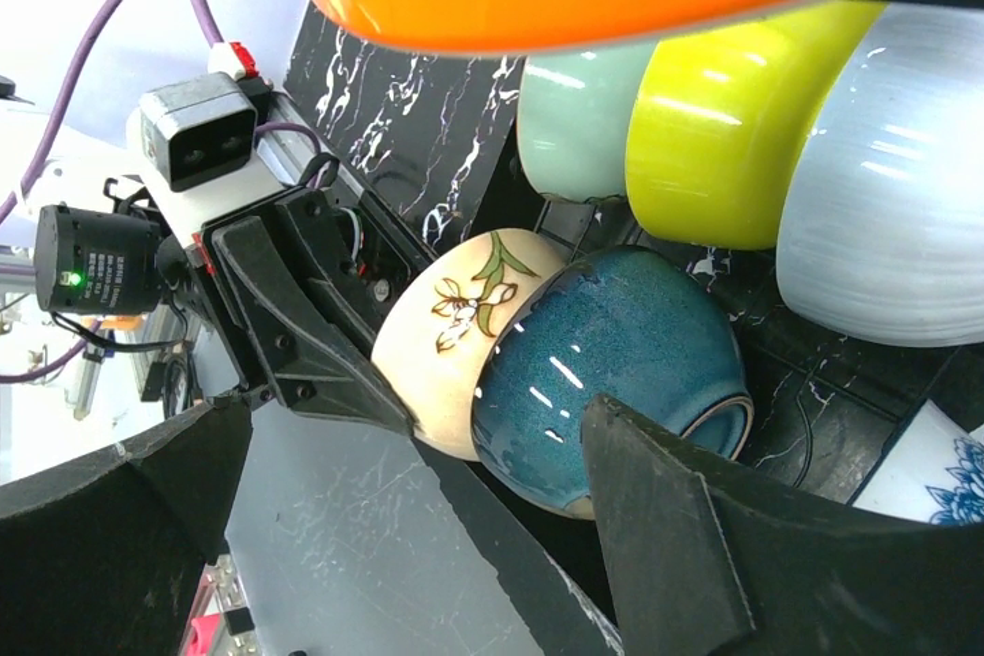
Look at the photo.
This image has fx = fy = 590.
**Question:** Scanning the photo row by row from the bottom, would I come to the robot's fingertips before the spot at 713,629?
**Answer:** No.

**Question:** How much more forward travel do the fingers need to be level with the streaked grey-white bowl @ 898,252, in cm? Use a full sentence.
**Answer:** Projected onto the approach axis, the distance from the fingertips to the streaked grey-white bowl @ 898,252 comes to 2.7 centimeters.

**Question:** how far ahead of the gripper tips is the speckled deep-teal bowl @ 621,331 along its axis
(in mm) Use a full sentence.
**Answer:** In the pointing direction, the distance still to close between the jaws and the speckled deep-teal bowl @ 621,331 is 54 millimeters.

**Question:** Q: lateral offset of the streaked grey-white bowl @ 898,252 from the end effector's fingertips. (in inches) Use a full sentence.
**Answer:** Taken left-right from the claw, the streaked grey-white bowl @ 898,252 is located 4.8 inches right.

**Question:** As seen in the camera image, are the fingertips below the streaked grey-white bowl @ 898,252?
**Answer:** Yes.

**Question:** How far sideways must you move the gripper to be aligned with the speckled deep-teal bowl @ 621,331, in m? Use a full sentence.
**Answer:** The left/right gap between the gripper fingers and the speckled deep-teal bowl @ 621,331 measures 0.073 meters right.

